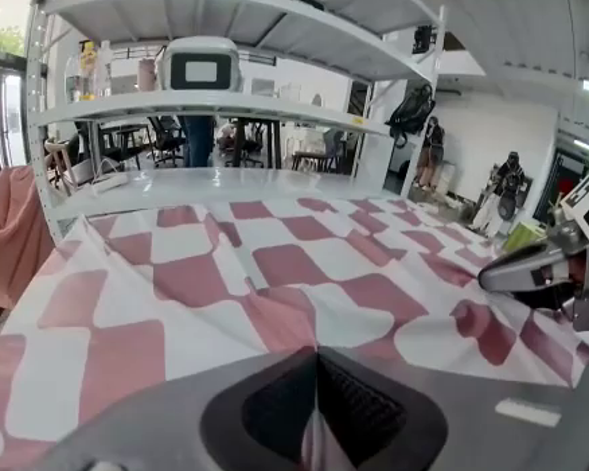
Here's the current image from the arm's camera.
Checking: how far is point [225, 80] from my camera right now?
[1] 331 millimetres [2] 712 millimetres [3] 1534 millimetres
[2] 712 millimetres
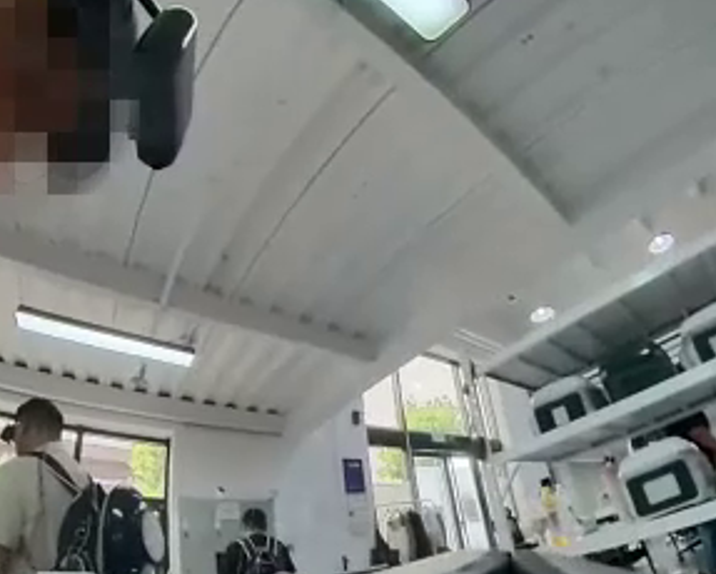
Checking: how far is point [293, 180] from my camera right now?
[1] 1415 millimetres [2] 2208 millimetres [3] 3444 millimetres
[2] 2208 millimetres
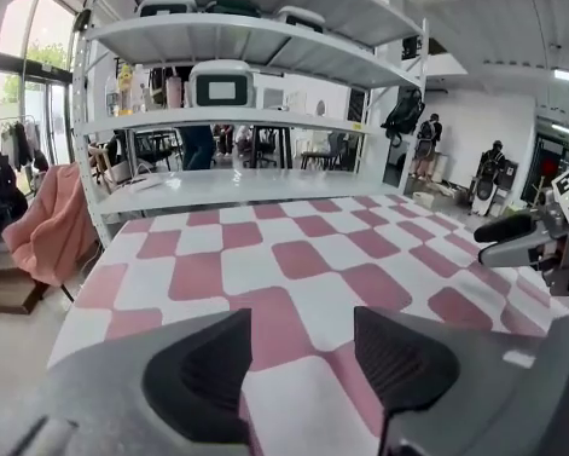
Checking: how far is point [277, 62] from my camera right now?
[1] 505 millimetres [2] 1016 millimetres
[2] 1016 millimetres
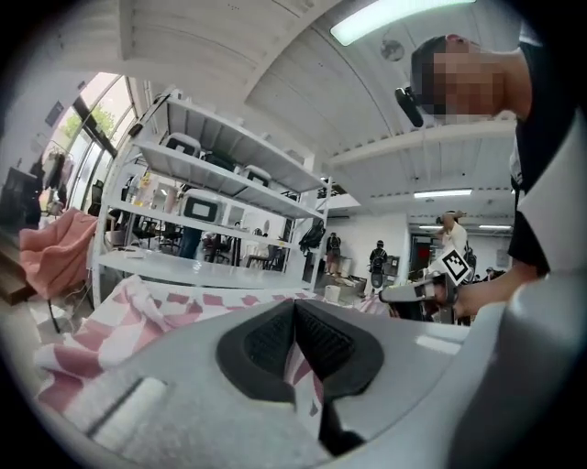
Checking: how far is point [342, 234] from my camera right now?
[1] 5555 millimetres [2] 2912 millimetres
[1] 5555 millimetres
